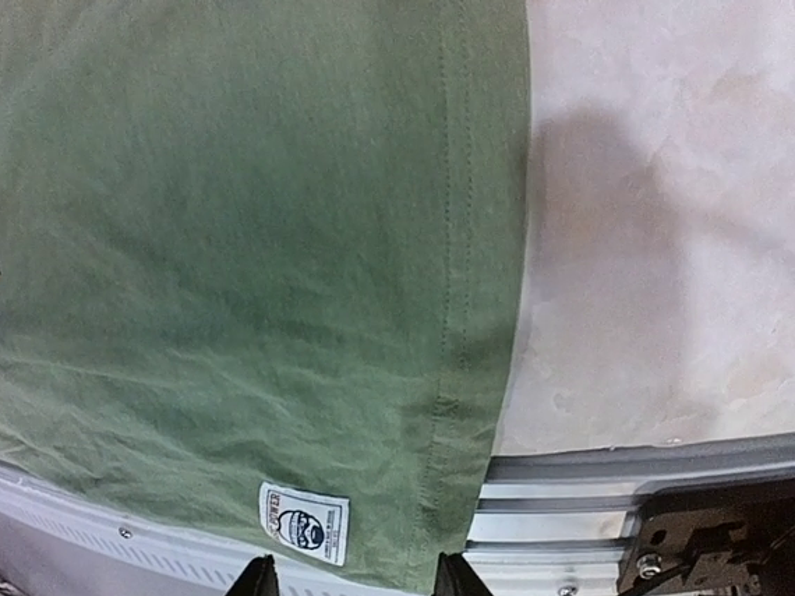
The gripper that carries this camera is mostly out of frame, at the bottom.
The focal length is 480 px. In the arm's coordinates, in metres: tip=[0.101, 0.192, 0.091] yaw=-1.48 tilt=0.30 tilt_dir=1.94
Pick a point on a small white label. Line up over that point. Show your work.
Small white label: at (310, 522)
Going straight down, the gripper lands at: (422, 372)
Offset right in the picture ≈ -0.044 m
Offset up in the picture ≈ -0.082 m
Picture right, in the arm's axes = (cos(yaw), sin(yaw)) = (cos(-1.48), sin(-1.48)) = (0.091, -0.996)
Picture up, in the arm's axes = (-sin(yaw), cos(yaw)) = (0.996, 0.091)
Move = offset right × picture right + offset up × picture up = -0.044 × (0.091, -0.996) + (-0.082) × (0.996, 0.091) = (-0.086, 0.036) m
New position = tip + move = (0.101, 0.192) + (-0.086, 0.036) = (0.015, 0.228) m
Distance to move = √((-0.086)² + 0.036²) = 0.093 m
Lined up already (within 0.02 m)? 0.093 ≥ 0.02, so no
